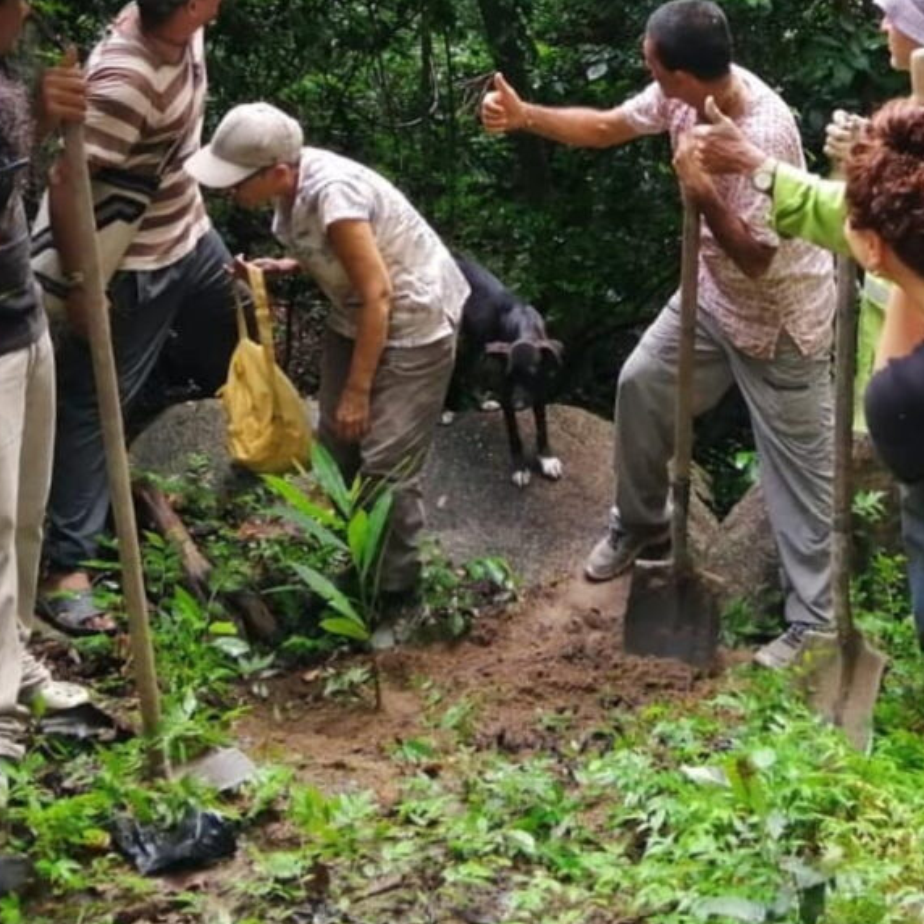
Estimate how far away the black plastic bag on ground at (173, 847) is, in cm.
338.5
